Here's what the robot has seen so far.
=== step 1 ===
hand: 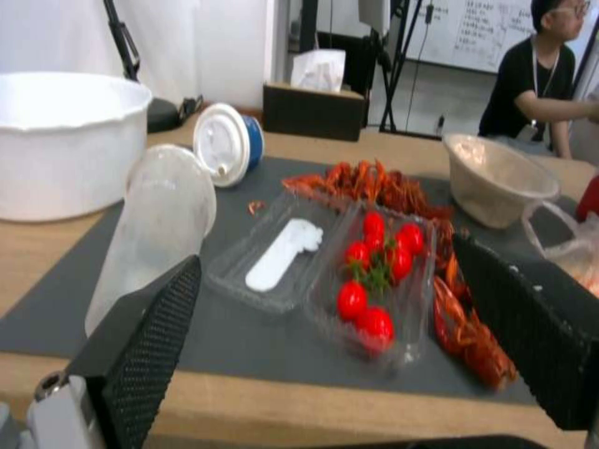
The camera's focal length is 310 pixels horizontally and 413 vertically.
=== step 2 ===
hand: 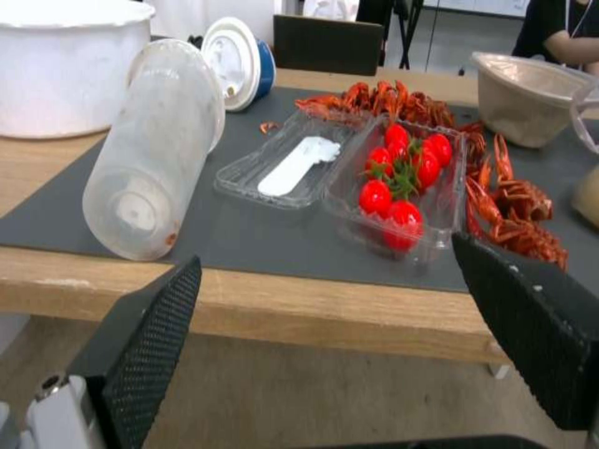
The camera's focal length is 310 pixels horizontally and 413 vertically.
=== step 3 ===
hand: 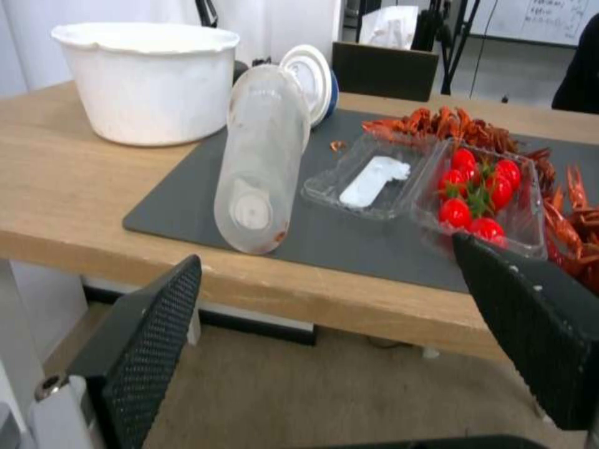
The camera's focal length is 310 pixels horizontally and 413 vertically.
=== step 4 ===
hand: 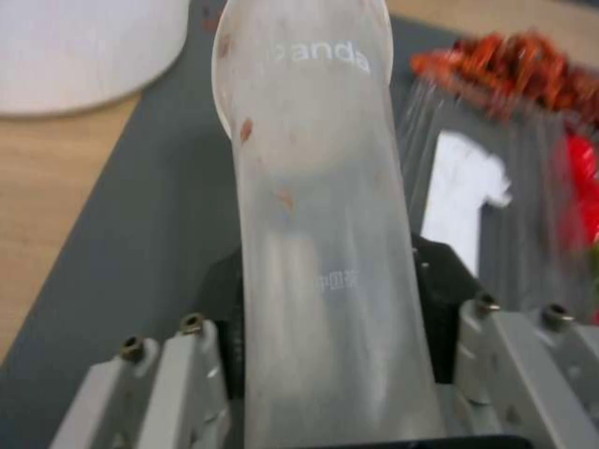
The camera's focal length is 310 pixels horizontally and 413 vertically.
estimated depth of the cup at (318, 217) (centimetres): 9.7
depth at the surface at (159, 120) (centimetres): 22.3
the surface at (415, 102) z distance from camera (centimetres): 28.7
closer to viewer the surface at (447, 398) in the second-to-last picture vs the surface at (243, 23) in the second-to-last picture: surface at (243, 23) in the second-to-last picture
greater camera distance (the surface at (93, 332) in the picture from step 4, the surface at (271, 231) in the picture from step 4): surface at (93, 332) in the picture from step 4
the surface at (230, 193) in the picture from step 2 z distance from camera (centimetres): 27.5
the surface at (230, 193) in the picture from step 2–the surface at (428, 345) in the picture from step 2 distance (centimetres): 18.4
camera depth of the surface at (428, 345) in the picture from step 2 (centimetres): 20.0
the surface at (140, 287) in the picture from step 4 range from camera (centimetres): 15.6
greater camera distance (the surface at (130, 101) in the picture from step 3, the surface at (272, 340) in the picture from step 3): surface at (272, 340) in the picture from step 3
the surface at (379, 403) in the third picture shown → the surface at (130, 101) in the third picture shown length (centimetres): 104.9
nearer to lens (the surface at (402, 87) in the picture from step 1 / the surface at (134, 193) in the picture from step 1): surface at (134, 193) in the picture from step 1
